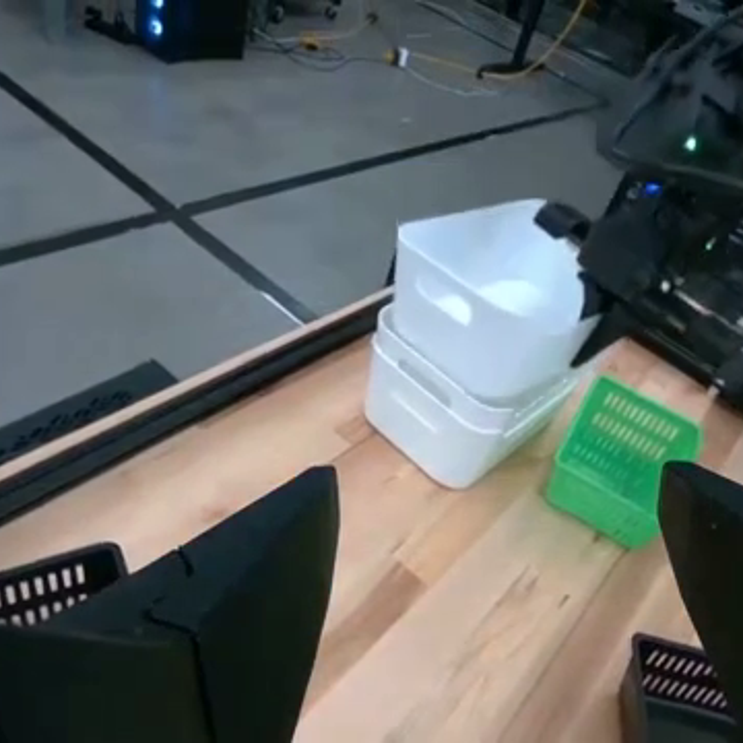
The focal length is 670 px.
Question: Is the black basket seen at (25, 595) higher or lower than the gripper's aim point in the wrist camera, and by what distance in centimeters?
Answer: Just 18.9 cm down.

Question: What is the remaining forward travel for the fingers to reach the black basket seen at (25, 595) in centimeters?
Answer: Still 21.3 cm.

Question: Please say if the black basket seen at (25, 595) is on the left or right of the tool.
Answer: The black basket seen at (25, 595)? left.

